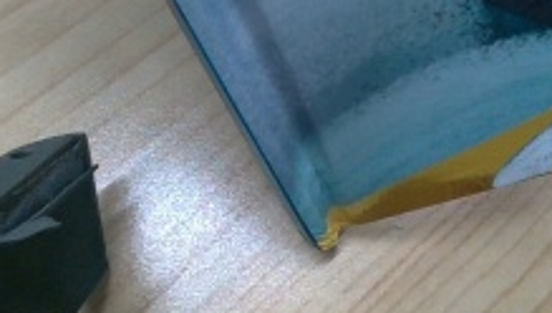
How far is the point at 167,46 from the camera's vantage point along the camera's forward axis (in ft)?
0.36

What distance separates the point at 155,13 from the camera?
113 millimetres

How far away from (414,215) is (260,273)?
30mm

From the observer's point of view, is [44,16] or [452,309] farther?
[44,16]

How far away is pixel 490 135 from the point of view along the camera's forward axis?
0.08 meters

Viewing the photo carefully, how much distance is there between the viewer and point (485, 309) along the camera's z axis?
9.2 centimetres

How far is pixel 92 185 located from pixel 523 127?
0.07m

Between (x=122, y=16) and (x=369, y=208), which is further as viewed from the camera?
(x=122, y=16)

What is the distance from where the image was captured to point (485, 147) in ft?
0.26

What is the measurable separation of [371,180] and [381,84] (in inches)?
0.62

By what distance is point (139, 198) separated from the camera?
10.0 cm

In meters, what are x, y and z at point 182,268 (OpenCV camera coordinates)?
(-0.016, 0.019, 0.096)

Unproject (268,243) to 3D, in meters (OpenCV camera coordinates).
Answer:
(-0.001, 0.015, 0.097)

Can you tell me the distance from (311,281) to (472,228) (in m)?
0.03

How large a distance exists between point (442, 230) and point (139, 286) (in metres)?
0.05

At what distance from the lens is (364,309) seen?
0.304 ft

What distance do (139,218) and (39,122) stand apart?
0.089ft

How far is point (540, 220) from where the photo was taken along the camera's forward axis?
0.10 m

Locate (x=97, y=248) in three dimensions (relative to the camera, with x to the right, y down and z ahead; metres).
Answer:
(-0.027, 0.014, 0.085)

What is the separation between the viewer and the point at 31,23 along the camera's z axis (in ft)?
0.37
